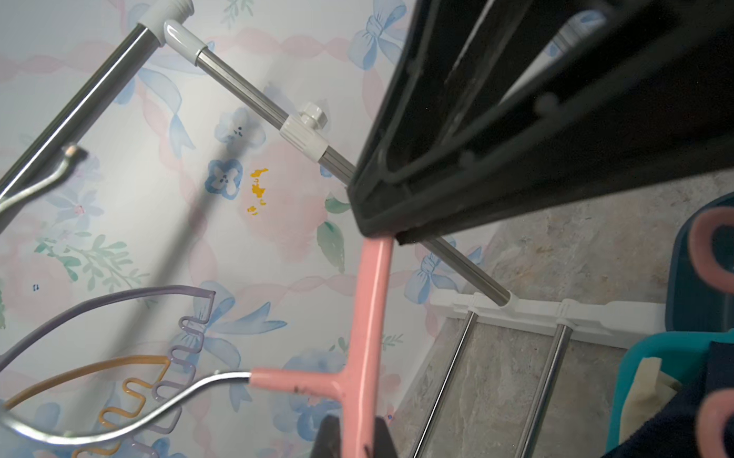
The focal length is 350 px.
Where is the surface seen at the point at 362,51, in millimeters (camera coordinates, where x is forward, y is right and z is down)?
(615, -8, -288)

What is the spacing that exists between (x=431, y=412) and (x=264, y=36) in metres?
0.617

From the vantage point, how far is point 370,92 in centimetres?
62.3

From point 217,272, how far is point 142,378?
18.4cm

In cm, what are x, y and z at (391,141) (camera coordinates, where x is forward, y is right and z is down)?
(7.2, 0.5, -1.7)

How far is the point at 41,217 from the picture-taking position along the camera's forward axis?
19.49 inches

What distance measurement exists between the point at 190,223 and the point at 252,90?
27.3 centimetres

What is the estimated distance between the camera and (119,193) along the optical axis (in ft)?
1.710

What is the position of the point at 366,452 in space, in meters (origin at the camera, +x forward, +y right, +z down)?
(0.074, 0.000, 0.044)

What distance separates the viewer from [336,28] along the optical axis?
1.966 ft

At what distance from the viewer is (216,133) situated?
21.90 inches

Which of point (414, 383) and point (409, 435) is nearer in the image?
point (409, 435)

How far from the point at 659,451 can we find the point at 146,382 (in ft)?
2.021

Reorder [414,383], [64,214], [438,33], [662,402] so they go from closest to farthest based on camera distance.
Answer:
[438,33], [662,402], [64,214], [414,383]

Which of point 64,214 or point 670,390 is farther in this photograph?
point 64,214

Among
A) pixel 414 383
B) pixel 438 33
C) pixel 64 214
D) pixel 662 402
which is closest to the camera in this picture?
pixel 438 33

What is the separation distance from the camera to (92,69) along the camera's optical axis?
50.7 centimetres

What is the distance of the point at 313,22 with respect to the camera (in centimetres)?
58.8

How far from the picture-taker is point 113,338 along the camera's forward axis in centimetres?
52.5

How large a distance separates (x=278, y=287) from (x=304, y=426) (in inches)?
9.28

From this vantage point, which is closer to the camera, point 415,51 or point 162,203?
point 415,51

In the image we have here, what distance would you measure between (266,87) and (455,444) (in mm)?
580

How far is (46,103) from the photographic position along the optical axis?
493 mm
